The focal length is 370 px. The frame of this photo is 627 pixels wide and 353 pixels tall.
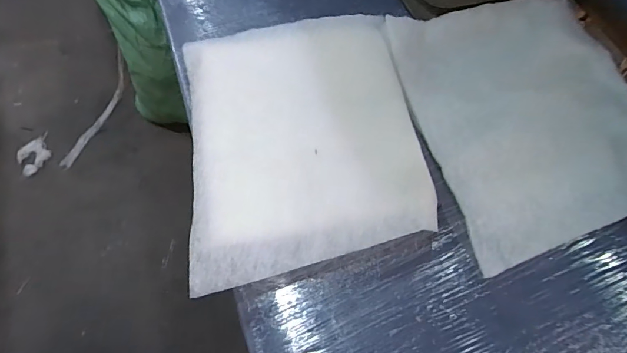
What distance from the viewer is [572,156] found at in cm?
71.8

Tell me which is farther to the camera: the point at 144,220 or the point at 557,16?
the point at 144,220

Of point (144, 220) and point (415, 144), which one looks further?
point (144, 220)

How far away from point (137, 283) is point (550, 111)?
1.338 meters

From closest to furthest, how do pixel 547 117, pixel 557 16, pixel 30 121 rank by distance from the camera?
pixel 547 117 → pixel 557 16 → pixel 30 121

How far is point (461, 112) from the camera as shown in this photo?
76.8cm

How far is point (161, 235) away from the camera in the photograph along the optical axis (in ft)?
4.514

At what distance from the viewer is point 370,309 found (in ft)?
2.106

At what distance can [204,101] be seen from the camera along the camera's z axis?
73.4cm

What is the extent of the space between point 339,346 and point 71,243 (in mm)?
1172

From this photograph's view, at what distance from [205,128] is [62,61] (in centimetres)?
137.3

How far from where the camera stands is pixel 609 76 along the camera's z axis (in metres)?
0.795

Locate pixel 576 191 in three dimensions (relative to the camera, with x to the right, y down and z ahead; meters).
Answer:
(0.509, 0.030, 0.694)

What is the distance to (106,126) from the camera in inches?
61.65

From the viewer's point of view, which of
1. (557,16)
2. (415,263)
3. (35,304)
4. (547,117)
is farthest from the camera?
(35,304)

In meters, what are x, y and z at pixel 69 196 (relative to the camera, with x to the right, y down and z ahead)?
(-0.902, 0.072, 1.447)

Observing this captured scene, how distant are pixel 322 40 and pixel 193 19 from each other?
1.236 feet

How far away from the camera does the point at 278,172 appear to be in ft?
2.216

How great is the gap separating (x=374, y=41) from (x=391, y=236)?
431 mm

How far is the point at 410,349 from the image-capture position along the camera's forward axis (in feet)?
2.009

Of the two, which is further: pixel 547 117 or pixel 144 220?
pixel 144 220

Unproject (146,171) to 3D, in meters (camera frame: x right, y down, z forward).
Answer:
(-0.632, -0.022, 1.464)

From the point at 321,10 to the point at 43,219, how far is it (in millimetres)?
1227
